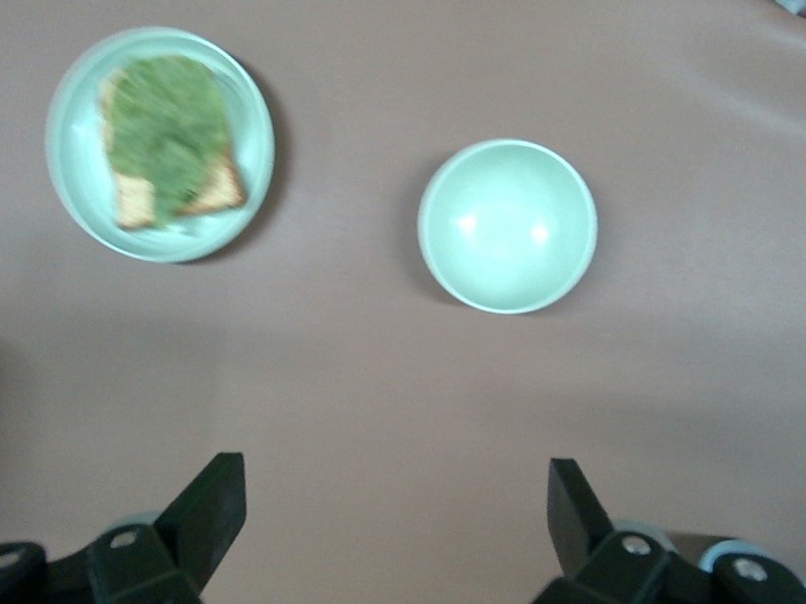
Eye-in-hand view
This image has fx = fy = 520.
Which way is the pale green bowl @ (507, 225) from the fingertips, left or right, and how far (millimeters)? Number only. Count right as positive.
76
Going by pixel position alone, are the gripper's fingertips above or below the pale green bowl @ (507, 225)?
below
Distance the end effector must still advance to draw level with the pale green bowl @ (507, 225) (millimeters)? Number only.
285
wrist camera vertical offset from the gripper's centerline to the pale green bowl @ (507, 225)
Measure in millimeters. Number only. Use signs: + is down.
-93
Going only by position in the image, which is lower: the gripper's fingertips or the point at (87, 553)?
the point at (87, 553)
